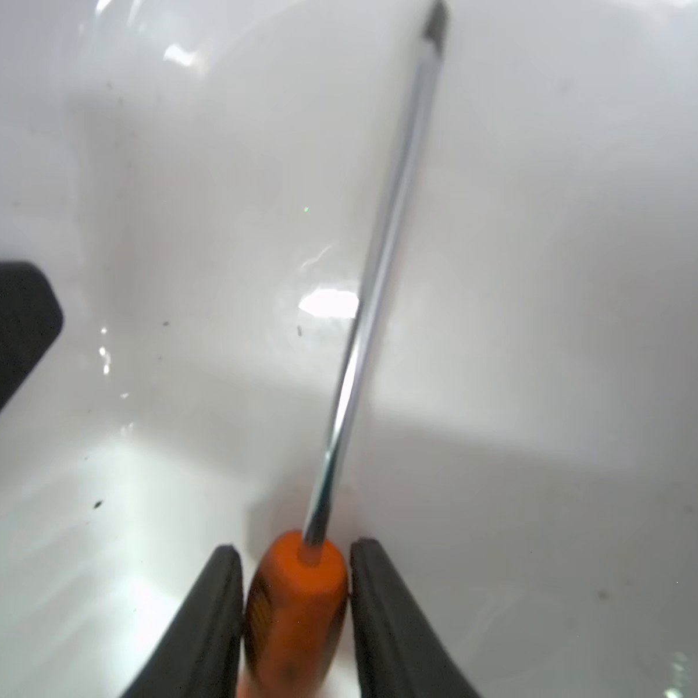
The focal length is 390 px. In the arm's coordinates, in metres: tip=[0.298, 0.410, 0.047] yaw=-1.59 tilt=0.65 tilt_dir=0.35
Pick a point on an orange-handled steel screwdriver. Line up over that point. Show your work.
Orange-handled steel screwdriver: at (296, 603)
Spot straight below the gripper: (297, 566)
Offset right in the picture ≈ 0.000 m
Offset up in the picture ≈ -0.006 m
Picture right, in the arm's axes = (cos(yaw), sin(yaw)) = (cos(-1.59), sin(-1.59)) = (-0.019, -1.000)
Picture up, in the arm's axes = (-sin(yaw), cos(yaw)) = (1.000, -0.019)
Move = offset right * picture right + offset up * picture up = 0.000 * (-0.019, -1.000) + (-0.006) * (1.000, -0.019) = (-0.006, 0.000) m
New position = tip + move = (0.298, 0.410) + (-0.006, 0.000) = (0.292, 0.410) m
Length of the move = sqrt((-0.006)^2 + 0.000^2) = 0.006 m
Lined up before the move (within 0.02 m)? 0.006 < 0.02, so yes
